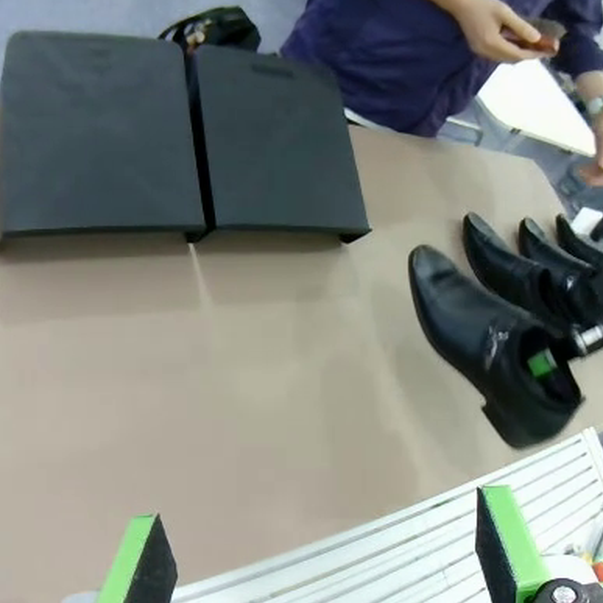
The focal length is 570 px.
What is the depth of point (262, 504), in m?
0.550
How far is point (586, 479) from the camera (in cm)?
101.7
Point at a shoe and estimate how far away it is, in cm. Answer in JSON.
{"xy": [483, 335], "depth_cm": 58.3}
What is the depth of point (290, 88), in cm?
67.6
